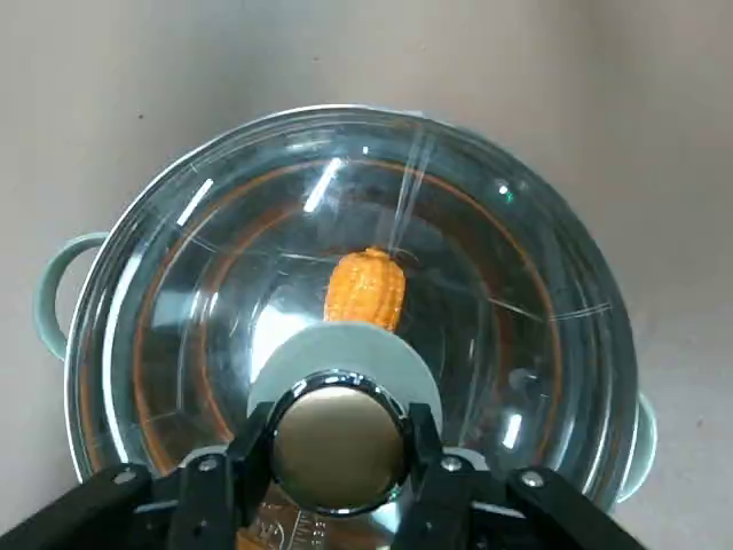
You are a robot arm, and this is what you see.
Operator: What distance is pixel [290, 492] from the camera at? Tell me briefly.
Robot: Pixel [290, 492] has a depth from the camera of 5.1 inches.
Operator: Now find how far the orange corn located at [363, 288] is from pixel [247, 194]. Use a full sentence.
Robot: The Euclidean distance from pixel [247, 194] to the orange corn located at [363, 288] measures 3.3 inches.
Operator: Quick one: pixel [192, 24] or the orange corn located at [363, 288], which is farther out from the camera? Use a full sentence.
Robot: In this photo, of the orange corn located at [363, 288] and pixel [192, 24], the more distant one is pixel [192, 24].
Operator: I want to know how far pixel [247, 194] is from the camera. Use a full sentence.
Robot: From where the picture was taken, pixel [247, 194] is about 9.0 inches away.
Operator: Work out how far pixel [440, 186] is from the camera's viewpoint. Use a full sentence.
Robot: From the viewpoint of this photo, pixel [440, 186] is 9.2 inches away.
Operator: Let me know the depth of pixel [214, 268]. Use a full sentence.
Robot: From where the picture was taken, pixel [214, 268] is about 9.7 inches away.
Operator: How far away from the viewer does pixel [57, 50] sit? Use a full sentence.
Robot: From the viewpoint of this photo, pixel [57, 50] is 13.2 inches away.
